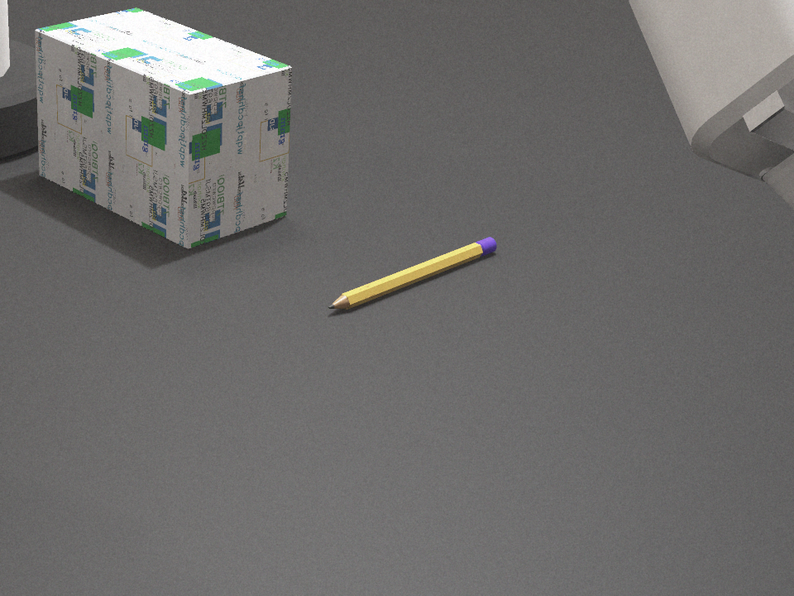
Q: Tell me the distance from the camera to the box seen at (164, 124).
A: 80.0 centimetres
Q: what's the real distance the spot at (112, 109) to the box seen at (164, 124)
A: 3.9 centimetres
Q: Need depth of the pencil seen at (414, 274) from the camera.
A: 79.4 centimetres
